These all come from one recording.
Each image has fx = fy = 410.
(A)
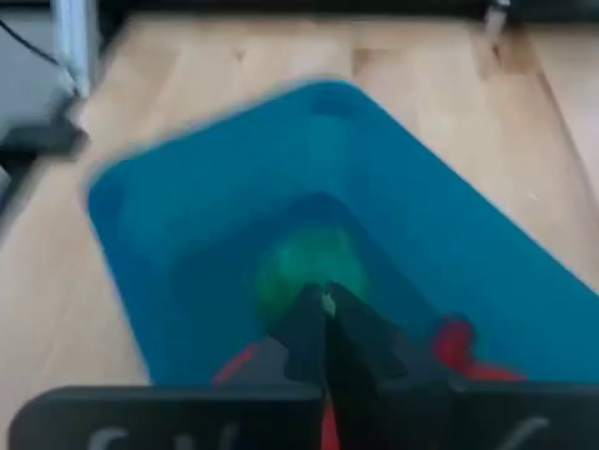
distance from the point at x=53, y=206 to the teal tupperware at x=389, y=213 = 7.9 inches
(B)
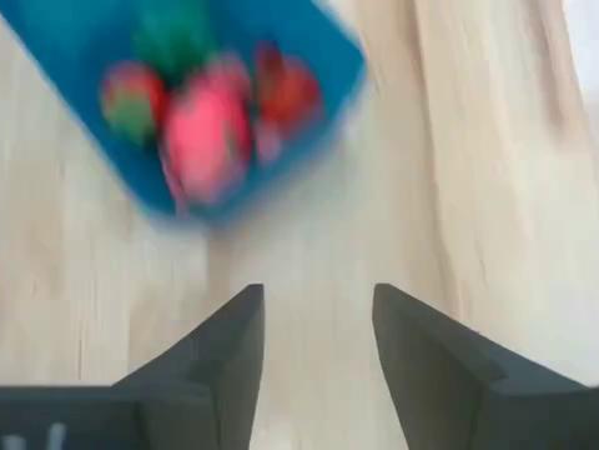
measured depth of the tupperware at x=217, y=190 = 7.9 inches
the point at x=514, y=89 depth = 10.0 inches
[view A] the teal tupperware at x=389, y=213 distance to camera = 7.8 inches
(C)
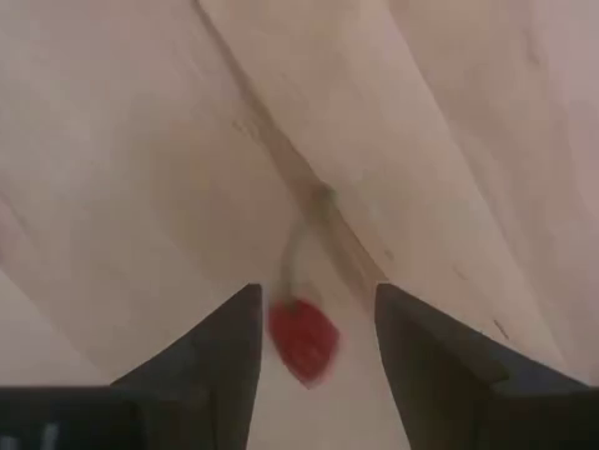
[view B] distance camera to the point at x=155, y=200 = 7.9 inches
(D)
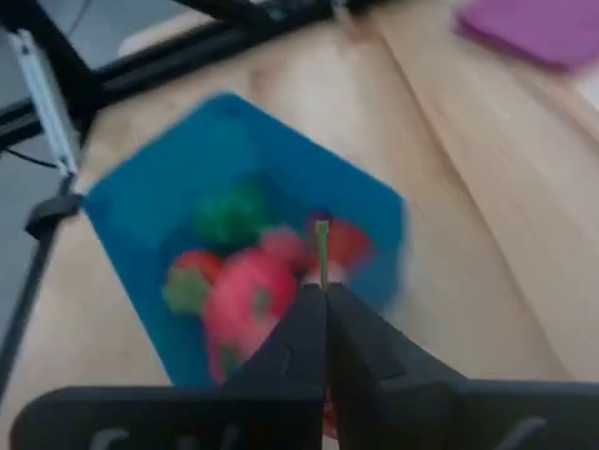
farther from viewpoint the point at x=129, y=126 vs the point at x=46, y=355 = the point at x=129, y=126
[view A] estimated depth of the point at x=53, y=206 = 9.5 inches
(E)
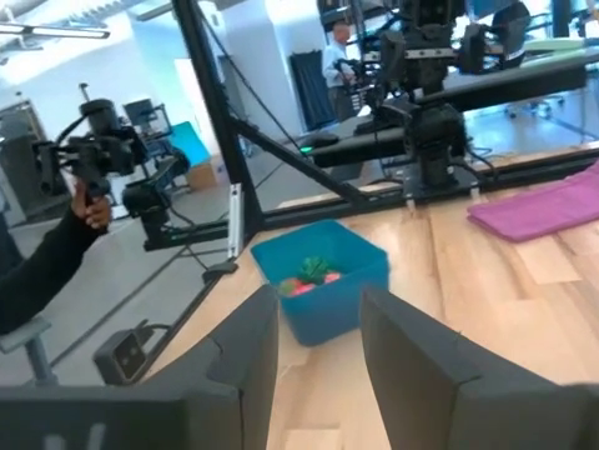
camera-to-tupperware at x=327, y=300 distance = 16.2 inches
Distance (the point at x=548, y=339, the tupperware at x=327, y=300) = 7.7 inches
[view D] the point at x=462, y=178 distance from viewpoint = 10.3 inches
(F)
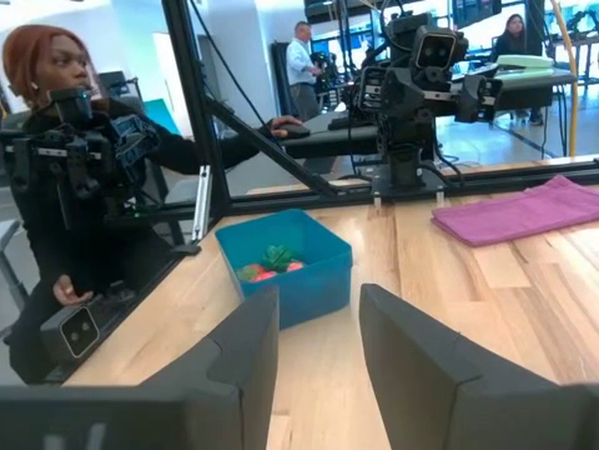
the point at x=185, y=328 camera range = 18.0 inches
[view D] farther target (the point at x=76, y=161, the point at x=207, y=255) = the point at x=76, y=161
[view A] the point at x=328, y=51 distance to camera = 12.8 inches
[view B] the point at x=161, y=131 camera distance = 8.6 inches
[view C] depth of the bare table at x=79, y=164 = 4.7 inches
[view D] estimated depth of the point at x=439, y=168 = 10.7 inches
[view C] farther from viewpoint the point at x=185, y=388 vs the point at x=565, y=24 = the point at x=565, y=24
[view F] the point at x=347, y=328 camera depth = 16.3 inches
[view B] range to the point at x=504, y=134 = 9.8 inches
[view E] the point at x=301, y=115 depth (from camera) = 188.5 inches
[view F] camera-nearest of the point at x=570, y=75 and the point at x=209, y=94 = the point at x=209, y=94
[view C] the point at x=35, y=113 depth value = 4.4 inches
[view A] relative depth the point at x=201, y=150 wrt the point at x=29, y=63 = -5.7 inches
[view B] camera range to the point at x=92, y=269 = 9.5 inches
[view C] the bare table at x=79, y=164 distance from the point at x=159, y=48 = 1.6 inches
